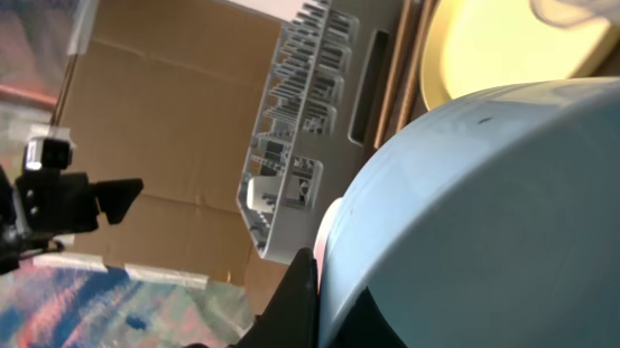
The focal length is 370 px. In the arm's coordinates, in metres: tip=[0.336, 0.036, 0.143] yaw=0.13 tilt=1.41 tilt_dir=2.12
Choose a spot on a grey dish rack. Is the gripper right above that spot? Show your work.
Grey dish rack: pixel (335, 41)
Where the gripper would land: (576, 314)
Gap right in the picture ≈ -0.154 m
Gap up in the picture ≈ 0.358 m
Picture right, in the arm's axes = (cos(yaw), sin(yaw)) = (cos(0.13), sin(0.13)) = (0.992, 0.130)
Picture up, in the arm's axes = (-sin(yaw), cos(yaw)) = (-0.130, 0.992)
Move = gap right × picture right + gap up × picture up = -0.154 × (0.992, 0.130) + 0.358 × (-0.130, 0.992) = (-0.199, 0.335) m
Goal = tip + move = (0.336, 0.036) + (-0.199, 0.335) = (0.137, 0.371) m
Length of the move = √((-0.199)² + 0.335²) = 0.390 m
Lined up (within 0.02 m)? 0.390 ≥ 0.02, so no
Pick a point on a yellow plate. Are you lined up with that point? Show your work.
Yellow plate: pixel (492, 47)
Where the gripper would land: (576, 314)
Gap right in the picture ≈ -0.020 m
Gap up in the picture ≈ 0.205 m
Picture right, in the arm's axes = (cos(yaw), sin(yaw)) = (cos(0.13), sin(0.13)) = (0.992, 0.130)
Picture up, in the arm's axes = (-sin(yaw), cos(yaw)) = (-0.130, 0.992)
Move = gap right × picture right + gap up × picture up = -0.020 × (0.992, 0.130) + 0.205 × (-0.130, 0.992) = (-0.046, 0.201) m
Goal = tip + move = (0.336, 0.036) + (-0.046, 0.201) = (0.290, 0.237) m
Length of the move = √((-0.046)² + 0.201²) = 0.206 m
Lined up (within 0.02 m)? 0.206 ≥ 0.02, so no
